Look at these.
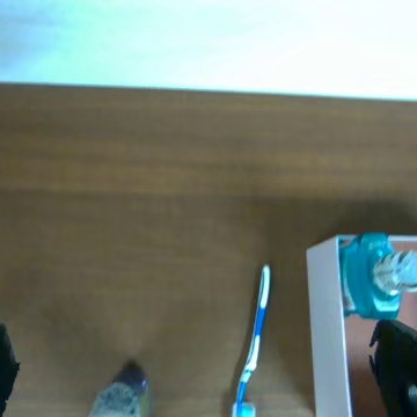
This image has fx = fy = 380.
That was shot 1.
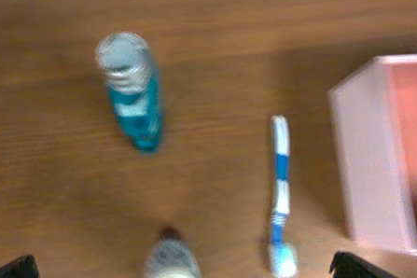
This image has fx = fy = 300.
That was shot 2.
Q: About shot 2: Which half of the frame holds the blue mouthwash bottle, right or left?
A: left
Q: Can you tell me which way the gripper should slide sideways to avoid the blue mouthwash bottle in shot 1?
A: left
